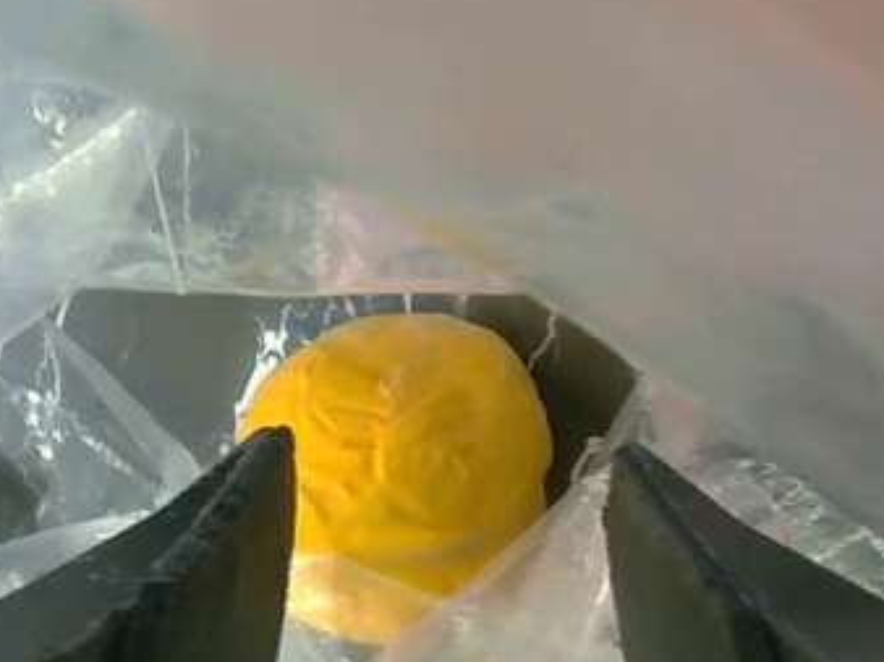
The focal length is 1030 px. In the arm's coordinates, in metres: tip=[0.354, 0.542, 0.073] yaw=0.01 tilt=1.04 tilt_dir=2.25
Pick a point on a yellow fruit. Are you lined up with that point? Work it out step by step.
Yellow fruit: pixel (417, 414)
Where the gripper would land if lowered vertically: (659, 406)
Error right in the image ≈ -0.021 m
Error up in the image ≈ 0.001 m
Image right, in the arm's axes = (cos(yaw), sin(yaw)) = (cos(0.01), sin(0.01)) = (1.000, 0.010)
Image up, in the arm's axes = (-sin(yaw), cos(yaw)) = (-0.010, 1.000)
Move = error right * image right + error up * image up = -0.021 * (1.000, 0.010) + 0.001 * (-0.010, 1.000) = (-0.021, 0.001) m
Target = tip + move = (0.354, 0.542) + (-0.021, 0.001) = (0.333, 0.543) m
Length of the move = sqrt((-0.021)^2 + 0.001^2) = 0.021 m
Lined up (within 0.02 m)? 0.021 >= 0.02, so no
